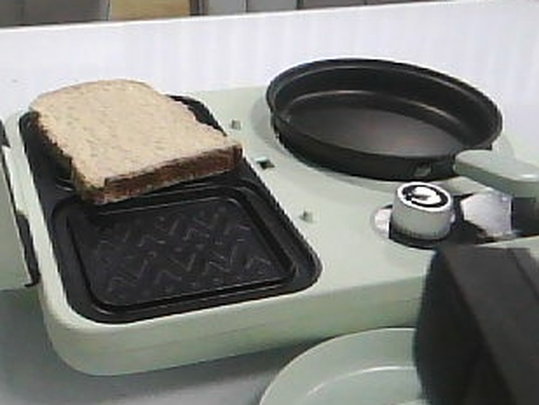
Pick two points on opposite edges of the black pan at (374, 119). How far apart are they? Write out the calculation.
Real size ≈ 16.5 cm
Edges: (272, 119), (501, 119)
Apparent size = 501 - 272 = 229 px
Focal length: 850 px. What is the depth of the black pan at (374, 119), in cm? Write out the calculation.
Depth = focal length · real size / apparent size = 850 · 16.5 / 229 = 61.2 cm
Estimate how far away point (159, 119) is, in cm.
57.2
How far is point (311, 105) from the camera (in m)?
0.653
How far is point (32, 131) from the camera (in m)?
0.577
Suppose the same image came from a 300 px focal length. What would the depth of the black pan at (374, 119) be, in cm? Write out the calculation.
Depth = focal length · real size / apparent size = 300 · 16.5 / 229 = 21.6 cm
